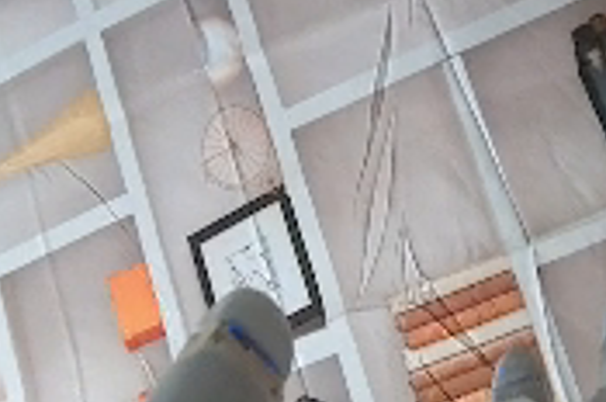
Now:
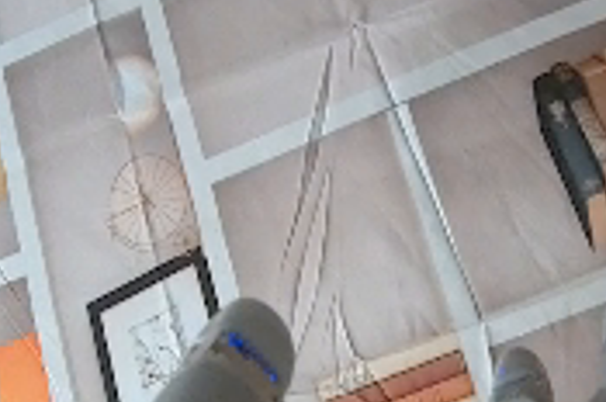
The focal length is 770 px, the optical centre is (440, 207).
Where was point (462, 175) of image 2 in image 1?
[510, 117]
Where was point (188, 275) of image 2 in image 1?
[274, 210]
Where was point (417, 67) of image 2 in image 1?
[469, 22]
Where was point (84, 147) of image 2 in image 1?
[177, 100]
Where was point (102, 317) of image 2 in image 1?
[201, 247]
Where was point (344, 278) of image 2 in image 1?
[410, 211]
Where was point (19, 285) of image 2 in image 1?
[127, 222]
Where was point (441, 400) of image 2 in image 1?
[496, 312]
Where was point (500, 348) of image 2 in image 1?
[546, 267]
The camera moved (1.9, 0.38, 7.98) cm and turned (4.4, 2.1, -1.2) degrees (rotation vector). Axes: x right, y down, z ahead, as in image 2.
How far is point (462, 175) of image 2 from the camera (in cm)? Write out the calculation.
Match in image 1: (510, 117)
Lens distortion: small, but non-square pixels can throw off triangulation
Estimated depth ≈ 54.2 cm
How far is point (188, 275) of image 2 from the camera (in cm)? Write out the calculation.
Match in image 1: (274, 210)
Lens distortion: small
Corrected for the turn = (274, 210) rotated by (-4.4, -2.1, 1.2) degrees = (243, 266)
Parallax in x = 243 − 188 = 55 px
Pixels from centre = 243 − 440 = -197 px
Depth = (focal length × move right − pixels from centre × move ahead) / parallax = (770 × 1.9 − (-197) × 7.98) / 55 = (1463 − (-1572.06)) / 55 = 3035.06 / 55 = 55.2 cm
